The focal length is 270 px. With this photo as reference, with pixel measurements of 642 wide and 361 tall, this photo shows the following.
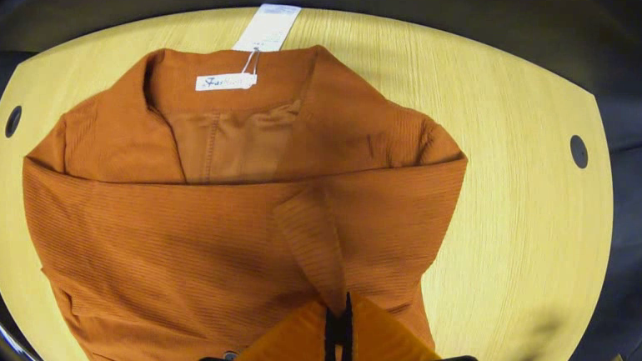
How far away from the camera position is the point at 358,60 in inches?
9.15

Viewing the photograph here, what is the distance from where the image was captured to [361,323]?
102mm

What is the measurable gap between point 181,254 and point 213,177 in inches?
3.05

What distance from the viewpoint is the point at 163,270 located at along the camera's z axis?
0.562 ft

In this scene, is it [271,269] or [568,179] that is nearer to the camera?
[271,269]

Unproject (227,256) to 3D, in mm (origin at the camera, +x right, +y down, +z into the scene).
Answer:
(-68, 61, 177)

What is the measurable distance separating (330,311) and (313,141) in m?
0.147

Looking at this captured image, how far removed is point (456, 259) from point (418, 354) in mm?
176

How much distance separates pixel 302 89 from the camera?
22.0 cm

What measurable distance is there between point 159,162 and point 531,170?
385 millimetres

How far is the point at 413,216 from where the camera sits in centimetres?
19.8

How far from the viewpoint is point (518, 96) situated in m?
0.243

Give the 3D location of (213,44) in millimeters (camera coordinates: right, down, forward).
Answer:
(-114, -159, 226)

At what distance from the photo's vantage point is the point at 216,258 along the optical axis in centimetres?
17.6

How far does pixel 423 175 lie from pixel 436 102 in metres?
0.094

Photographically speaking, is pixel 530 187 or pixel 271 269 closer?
pixel 271 269

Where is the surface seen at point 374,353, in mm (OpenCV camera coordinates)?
(18, 73, 77)

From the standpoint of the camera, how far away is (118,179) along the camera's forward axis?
195 millimetres

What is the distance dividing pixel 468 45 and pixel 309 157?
9.82 inches

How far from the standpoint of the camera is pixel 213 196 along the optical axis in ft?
0.616
